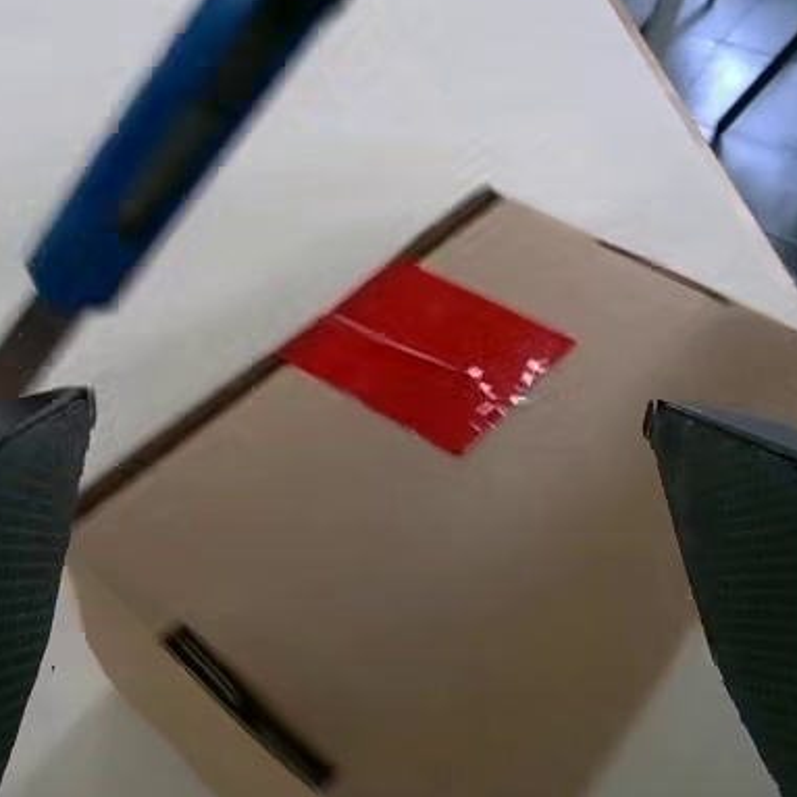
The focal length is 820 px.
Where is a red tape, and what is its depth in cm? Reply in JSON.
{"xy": [431, 354], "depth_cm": 16.6}
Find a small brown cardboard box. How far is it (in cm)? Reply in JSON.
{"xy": [398, 641], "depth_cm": 12.2}
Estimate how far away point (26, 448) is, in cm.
7.9
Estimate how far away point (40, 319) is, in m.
0.110
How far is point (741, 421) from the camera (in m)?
0.092
